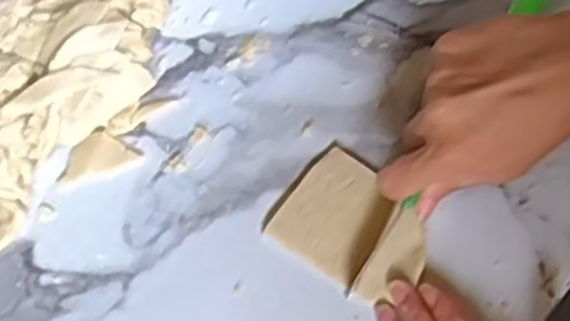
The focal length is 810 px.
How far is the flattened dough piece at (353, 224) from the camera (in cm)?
42.9
